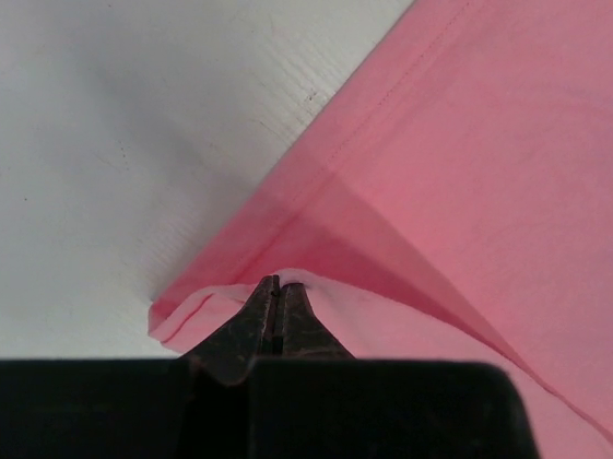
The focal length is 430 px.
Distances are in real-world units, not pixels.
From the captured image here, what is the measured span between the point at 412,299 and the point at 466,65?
0.118 metres

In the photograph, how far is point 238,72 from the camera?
17.9cm

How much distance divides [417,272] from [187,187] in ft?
0.405

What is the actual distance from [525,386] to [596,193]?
0.125m

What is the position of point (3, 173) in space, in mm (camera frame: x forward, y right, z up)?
(179, -129, 24)

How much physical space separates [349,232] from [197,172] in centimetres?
7.7

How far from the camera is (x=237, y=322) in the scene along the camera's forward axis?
0.102 m

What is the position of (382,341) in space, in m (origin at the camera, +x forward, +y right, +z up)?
(0.239, 0.043, -0.063)

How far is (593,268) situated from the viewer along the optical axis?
240mm

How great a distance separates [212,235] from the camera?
0.663 feet

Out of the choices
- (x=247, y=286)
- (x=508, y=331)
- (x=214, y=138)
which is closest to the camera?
(x=214, y=138)

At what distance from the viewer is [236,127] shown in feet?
0.612

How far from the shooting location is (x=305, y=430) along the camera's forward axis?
31 millimetres

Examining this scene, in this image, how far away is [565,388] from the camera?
0.273m

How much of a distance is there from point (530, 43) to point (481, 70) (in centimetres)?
2.4

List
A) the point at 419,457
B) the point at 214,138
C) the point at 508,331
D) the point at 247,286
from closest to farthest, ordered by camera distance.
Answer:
the point at 419,457 → the point at 214,138 → the point at 247,286 → the point at 508,331

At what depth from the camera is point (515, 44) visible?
0.191m

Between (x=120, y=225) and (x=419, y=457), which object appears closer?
(x=419, y=457)

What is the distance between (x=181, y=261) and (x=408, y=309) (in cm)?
12.1

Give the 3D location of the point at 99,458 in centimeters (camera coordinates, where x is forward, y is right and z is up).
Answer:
(3.0, -1.5, -1.6)

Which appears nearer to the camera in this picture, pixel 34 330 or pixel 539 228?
pixel 34 330

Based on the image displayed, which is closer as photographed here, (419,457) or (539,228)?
(419,457)

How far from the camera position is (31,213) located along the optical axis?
187 millimetres
